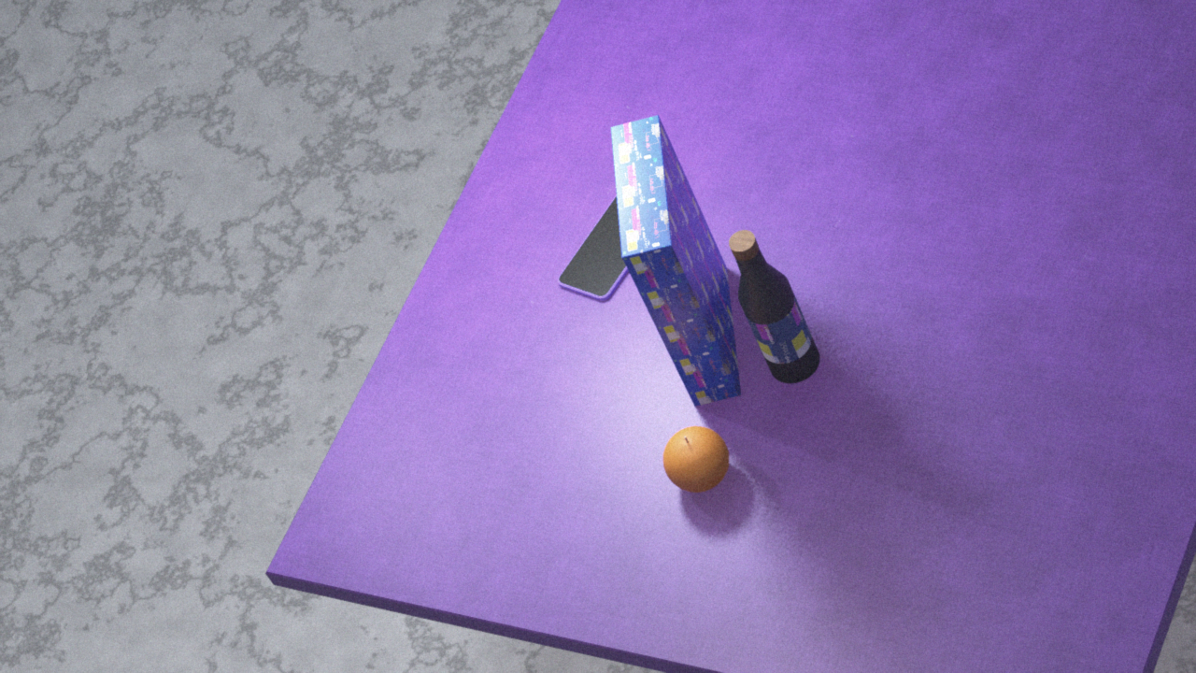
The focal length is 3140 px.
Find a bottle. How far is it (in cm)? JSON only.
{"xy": [773, 313], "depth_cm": 350.5}
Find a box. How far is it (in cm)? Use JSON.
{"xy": [675, 261], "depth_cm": 342.4}
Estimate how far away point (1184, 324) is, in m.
3.489
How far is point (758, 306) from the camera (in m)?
3.498
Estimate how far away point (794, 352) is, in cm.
356.4
